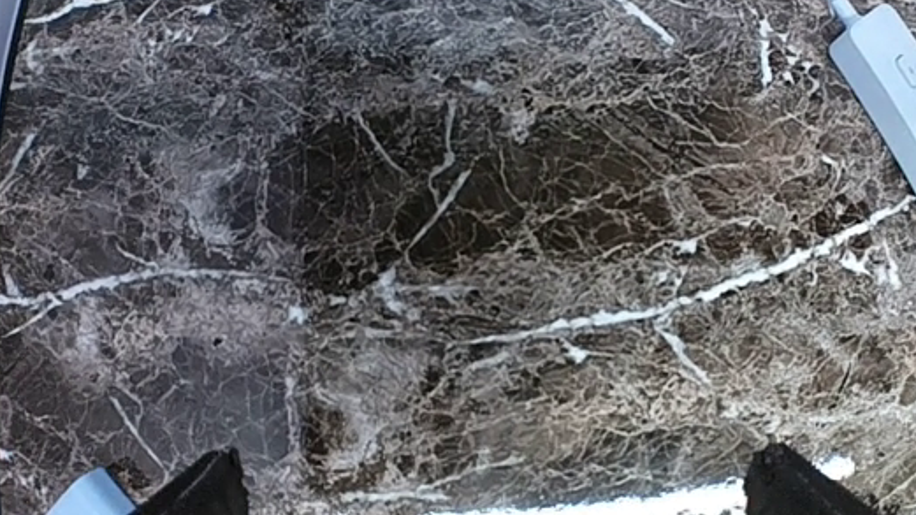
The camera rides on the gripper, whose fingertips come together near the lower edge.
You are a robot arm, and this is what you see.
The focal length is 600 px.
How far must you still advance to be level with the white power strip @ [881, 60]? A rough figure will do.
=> Close to 0.21 metres.
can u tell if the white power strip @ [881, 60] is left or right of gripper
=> That's right.
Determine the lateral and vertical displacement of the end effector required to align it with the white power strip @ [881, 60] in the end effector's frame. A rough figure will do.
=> Move 0.20 metres right and 0.03 metres up.
